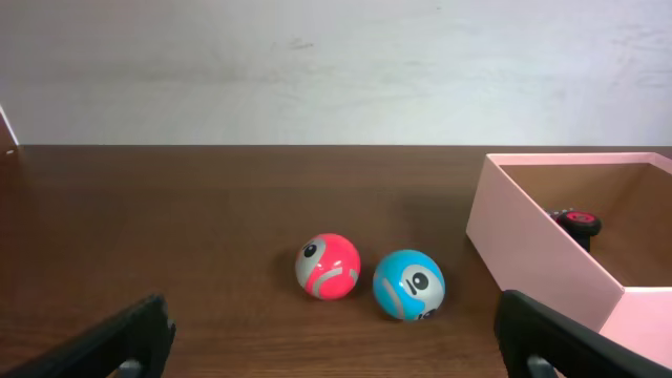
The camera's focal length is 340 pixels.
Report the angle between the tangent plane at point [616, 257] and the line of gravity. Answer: 89 degrees.
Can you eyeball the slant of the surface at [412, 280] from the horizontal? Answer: 39 degrees.
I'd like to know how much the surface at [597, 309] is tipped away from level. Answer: 89 degrees.
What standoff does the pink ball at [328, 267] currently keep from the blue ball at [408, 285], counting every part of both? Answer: 0.015 m.
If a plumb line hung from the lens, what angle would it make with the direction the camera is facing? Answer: 60 degrees.
